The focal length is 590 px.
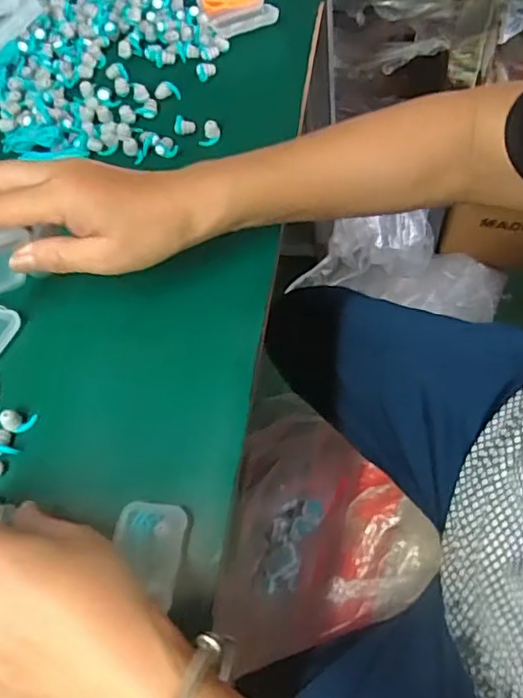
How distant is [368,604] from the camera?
1.693 feet

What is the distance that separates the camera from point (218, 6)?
0.510 meters

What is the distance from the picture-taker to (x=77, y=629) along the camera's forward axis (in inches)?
9.93

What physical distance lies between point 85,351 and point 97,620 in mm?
185

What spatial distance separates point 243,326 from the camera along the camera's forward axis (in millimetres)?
390

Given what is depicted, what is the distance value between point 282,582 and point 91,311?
69.9cm

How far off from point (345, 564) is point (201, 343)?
0.285 metres

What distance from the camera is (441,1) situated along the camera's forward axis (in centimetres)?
66.4

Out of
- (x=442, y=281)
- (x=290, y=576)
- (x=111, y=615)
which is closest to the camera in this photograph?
(x=111, y=615)

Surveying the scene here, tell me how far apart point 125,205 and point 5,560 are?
0.590 ft

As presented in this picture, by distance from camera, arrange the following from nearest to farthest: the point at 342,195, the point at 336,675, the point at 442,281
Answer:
the point at 342,195, the point at 336,675, the point at 442,281

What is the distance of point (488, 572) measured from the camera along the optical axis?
377 mm

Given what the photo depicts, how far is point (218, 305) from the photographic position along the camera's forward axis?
15.53 inches

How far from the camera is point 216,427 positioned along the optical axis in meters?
0.367

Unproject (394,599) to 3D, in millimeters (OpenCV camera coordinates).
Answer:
(115, 209, 510)

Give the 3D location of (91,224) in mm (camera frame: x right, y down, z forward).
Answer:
(-91, -69, 329)

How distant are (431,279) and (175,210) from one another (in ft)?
2.879

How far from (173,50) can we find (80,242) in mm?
253

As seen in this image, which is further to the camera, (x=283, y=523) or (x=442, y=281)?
(x=442, y=281)

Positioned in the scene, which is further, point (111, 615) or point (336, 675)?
point (336, 675)

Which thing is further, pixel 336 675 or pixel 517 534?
pixel 336 675

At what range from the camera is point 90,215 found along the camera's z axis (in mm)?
326

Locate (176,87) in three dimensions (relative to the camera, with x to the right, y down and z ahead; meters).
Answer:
(-0.069, -0.216, 0.482)
